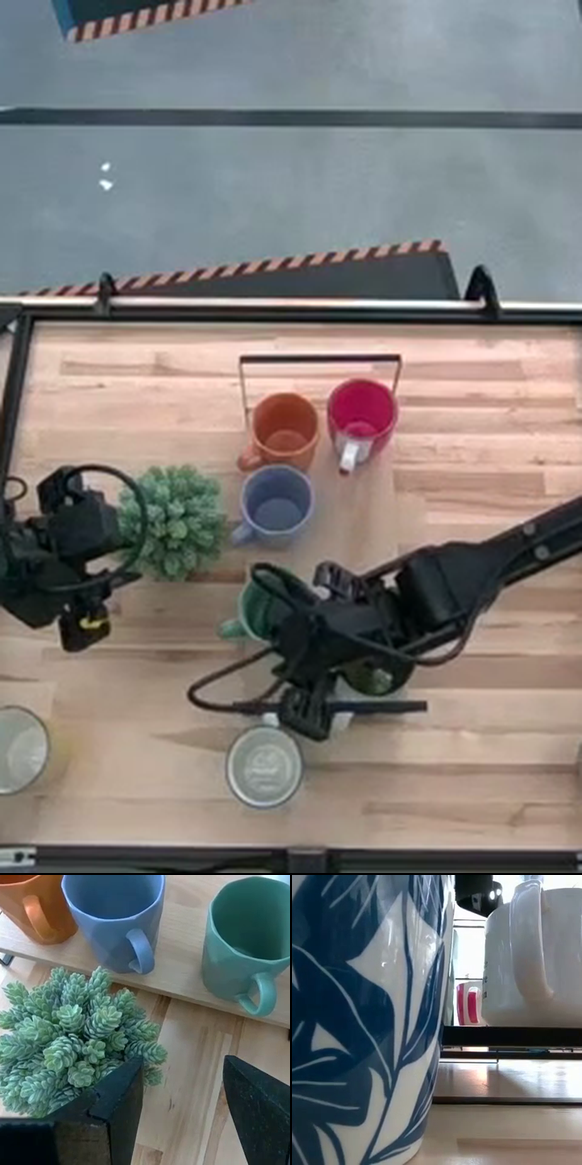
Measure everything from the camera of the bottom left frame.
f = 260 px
Q1. You're looking through the wrist camera. How would you move to aim straight at the orange mug at (25, 898) in millimetres?
A1. 134 millimetres left / 80 millimetres up

Q2. What planar nudge makes the fingers point straight at the teal-green mug at (254, 940) in millimetres?
A2. 88 millimetres right / 42 millimetres up

Q3. tool tip to the spiky plant at (69, 1039), distance please
(Unit: millimetres)
A3. 106 millimetres

Q4. Measured only along the gripper's pointing direction, how far away from the fingertips is the orange mug at (25, 898) in millimetres?
A4. 157 millimetres

Q5. How far is the low wooden board at (181, 996) from the end of the gripper fingers in millimetres?
A5. 194 millimetres

Q6. tcp to the teal-green mug at (254, 940) along the approach axis, how far
(Unit: millimetres)
A6. 203 millimetres

